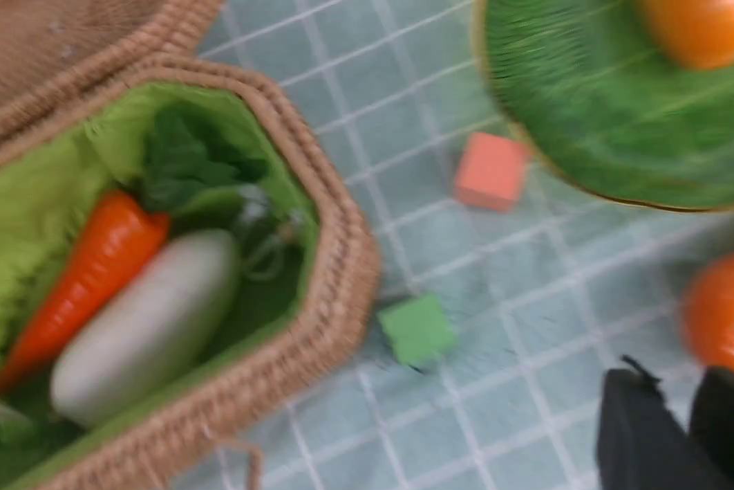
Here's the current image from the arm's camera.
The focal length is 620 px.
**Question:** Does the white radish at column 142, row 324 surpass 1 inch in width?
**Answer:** Yes.

